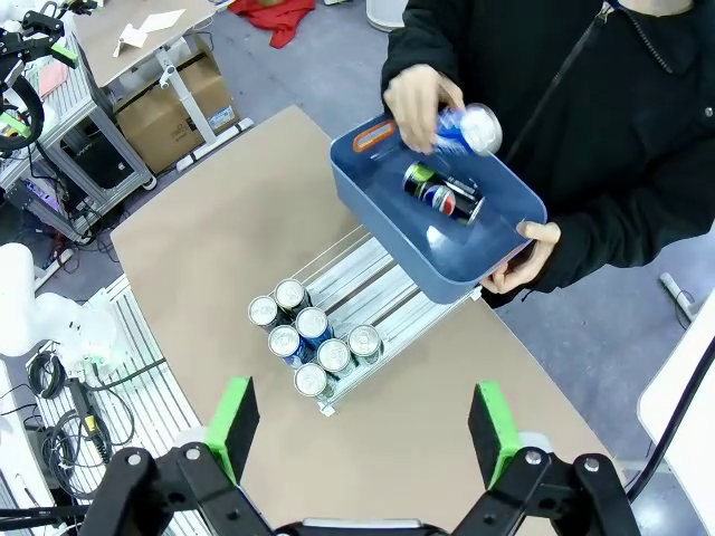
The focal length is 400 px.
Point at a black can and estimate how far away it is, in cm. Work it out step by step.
Pixel: (458, 200)
Edge pixels: (405, 176), (479, 209)
Span in pixels = √((479 - 405)² + (209 - 176)²) = 81 px
True span ≈ 12.4 cm
Distance = focal length × true span / span in pixels = 400 × 12.4 / 81 = 61.2 cm
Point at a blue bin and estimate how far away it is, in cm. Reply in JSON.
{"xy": [445, 256], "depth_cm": 59.0}
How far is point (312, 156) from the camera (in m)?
0.925
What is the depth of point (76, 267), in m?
1.889
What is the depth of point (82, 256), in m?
1.910
